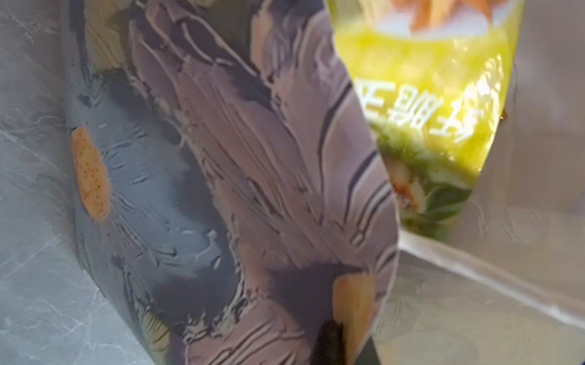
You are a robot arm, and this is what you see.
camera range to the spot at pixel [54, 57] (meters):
0.281
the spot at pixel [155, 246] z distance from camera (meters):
0.160
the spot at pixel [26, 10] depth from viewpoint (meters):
0.270
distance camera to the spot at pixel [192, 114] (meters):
0.119
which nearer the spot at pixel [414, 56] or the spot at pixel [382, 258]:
spot at pixel [382, 258]
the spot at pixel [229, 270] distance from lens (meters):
0.124
